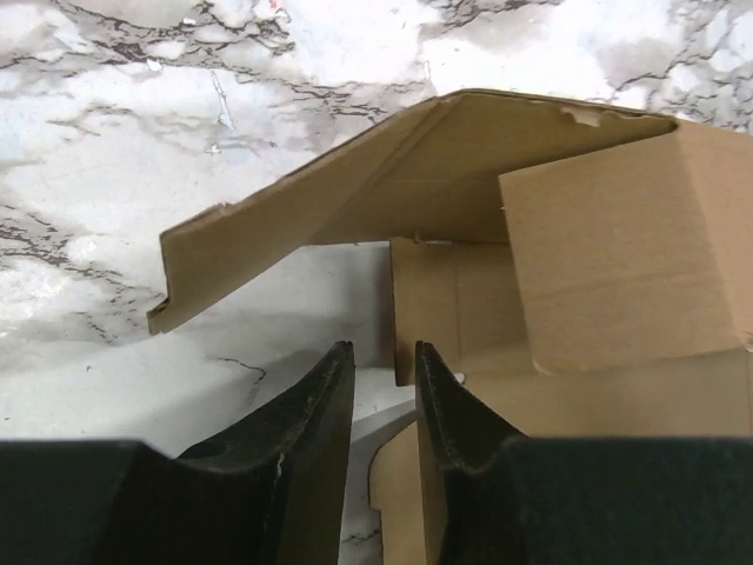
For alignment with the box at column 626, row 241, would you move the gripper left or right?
right
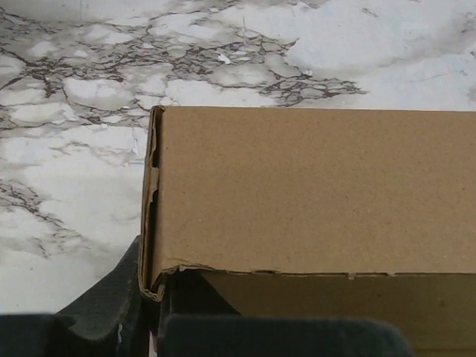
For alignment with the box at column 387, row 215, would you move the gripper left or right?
right
